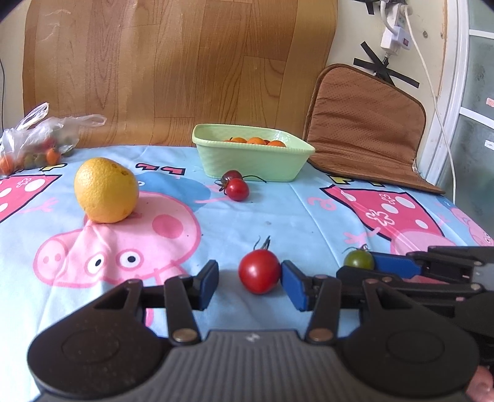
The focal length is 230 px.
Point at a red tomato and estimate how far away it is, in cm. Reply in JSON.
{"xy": [259, 271], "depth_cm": 14.3}
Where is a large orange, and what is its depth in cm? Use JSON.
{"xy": [106, 190], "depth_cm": 16.4}
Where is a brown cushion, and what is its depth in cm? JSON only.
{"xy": [364, 124], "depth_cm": 48.3}
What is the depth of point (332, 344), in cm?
5.5
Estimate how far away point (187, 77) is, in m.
0.396
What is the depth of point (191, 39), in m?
0.344
